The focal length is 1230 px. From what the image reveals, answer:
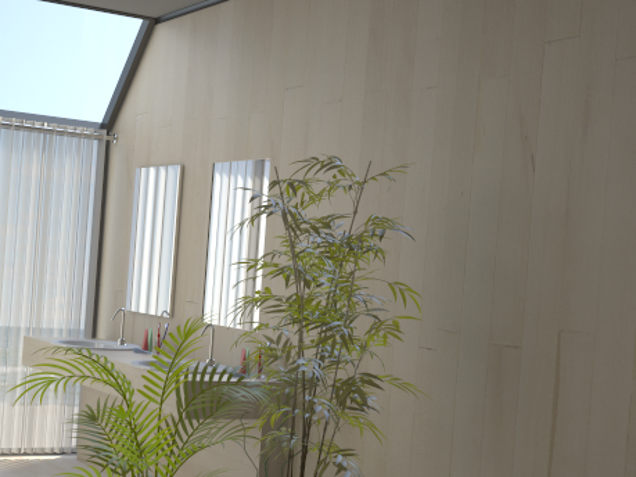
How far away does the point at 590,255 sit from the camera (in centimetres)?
409

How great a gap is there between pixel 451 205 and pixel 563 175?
2.11ft

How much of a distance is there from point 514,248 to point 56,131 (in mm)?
4095

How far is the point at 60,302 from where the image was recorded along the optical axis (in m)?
7.77

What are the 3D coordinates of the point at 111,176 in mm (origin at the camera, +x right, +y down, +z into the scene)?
(-1331, -396, 7958)

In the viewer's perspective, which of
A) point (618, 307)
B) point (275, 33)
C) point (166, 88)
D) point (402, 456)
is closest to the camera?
point (618, 307)

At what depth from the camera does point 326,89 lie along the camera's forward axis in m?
5.69

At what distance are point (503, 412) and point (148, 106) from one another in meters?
3.80

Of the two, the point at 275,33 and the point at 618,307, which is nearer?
the point at 618,307

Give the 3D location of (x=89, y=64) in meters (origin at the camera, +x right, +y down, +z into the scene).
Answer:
(-3.28, -2.49, 17.76)

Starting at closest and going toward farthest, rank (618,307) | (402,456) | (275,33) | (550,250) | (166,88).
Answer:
(618,307)
(550,250)
(402,456)
(275,33)
(166,88)

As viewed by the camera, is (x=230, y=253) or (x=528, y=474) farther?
(x=230, y=253)

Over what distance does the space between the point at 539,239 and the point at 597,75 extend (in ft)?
1.98

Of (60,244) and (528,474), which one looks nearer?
(528,474)

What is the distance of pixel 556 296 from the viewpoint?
423 centimetres

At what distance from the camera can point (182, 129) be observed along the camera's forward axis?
7052mm

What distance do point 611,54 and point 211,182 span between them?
303 centimetres

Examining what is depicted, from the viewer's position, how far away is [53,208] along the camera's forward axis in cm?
777

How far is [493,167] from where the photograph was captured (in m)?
4.58

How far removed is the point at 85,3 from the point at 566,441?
4.30 m

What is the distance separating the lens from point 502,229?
4508mm

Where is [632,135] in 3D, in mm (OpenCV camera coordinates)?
(1021, -334, 3974)

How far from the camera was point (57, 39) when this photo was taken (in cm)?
1768
